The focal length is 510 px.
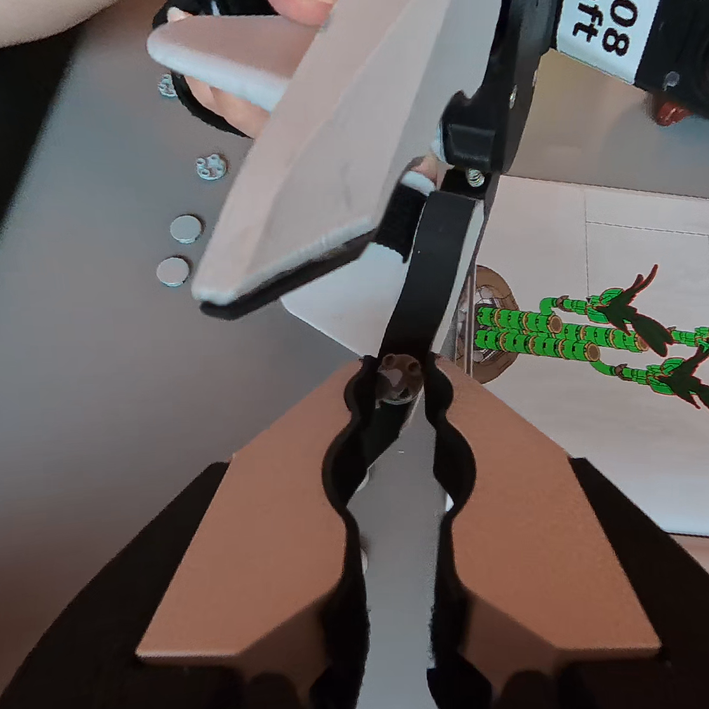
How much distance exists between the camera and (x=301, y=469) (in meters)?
0.093

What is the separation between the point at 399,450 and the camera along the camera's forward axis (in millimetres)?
234

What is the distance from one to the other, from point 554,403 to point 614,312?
0.065 metres

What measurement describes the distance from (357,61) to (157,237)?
0.237 metres

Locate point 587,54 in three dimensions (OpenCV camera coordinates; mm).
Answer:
(78, -97, 171)

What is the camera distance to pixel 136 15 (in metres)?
0.367

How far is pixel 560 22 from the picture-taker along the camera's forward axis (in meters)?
0.171

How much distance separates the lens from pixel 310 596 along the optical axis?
6.8 centimetres

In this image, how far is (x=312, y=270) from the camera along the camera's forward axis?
7.5 cm

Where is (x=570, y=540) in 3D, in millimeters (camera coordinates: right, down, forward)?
(34, 29, 73)

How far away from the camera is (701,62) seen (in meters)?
0.147

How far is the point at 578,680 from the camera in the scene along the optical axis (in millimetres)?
55
